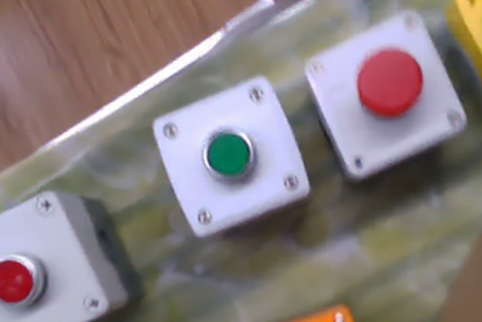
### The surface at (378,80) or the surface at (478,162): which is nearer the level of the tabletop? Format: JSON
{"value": "surface at (478,162)"}

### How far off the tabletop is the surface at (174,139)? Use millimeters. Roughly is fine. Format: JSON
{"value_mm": 75}

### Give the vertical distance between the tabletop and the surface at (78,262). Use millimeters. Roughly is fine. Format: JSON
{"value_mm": 82}

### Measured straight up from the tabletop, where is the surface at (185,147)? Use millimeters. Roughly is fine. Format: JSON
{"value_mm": 75}

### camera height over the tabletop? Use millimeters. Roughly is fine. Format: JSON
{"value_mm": 445}

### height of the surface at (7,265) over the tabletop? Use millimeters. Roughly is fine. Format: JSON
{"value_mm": 94}

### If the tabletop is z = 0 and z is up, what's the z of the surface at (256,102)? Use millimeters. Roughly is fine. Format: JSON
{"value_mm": 74}

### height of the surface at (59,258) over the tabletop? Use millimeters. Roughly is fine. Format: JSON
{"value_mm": 82}

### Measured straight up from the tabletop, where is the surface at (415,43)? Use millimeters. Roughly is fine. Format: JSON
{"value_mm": 69}

